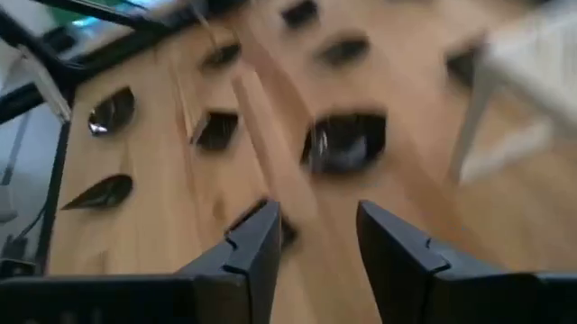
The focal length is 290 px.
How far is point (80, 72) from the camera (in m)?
0.601
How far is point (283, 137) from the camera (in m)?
0.382
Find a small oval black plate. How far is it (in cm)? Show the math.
Pixel: (113, 112)
Endpoints: (90, 130), (133, 98)
Size in the image = sqrt((133 - 90)^2 + (130 - 98)^2) = 54 px
Actual size ≈ 9.0 cm
Distance from the camera = focal length * actual size / size in the image = 290 * 9.0 / 54 = 48.3 cm
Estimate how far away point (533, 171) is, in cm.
27.4
